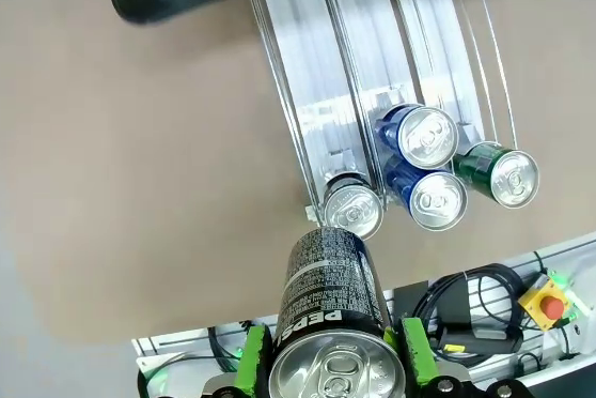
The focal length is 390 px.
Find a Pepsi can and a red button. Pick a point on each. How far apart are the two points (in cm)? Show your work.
Pepsi can: at (433, 196), depth ≈ 31.5 cm
Red button: at (552, 305), depth ≈ 55.6 cm
Gap across the image ≈ 34.4 cm
Depth gap = 55.6 − 31.5 = 24.1 cm
Straight-line distance = √(gap across the image² + depth gap²) = √(34.4² + 24.1²) = 42.0 cm
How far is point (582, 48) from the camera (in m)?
0.384
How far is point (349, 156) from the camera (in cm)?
43.8
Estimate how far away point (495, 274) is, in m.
0.644
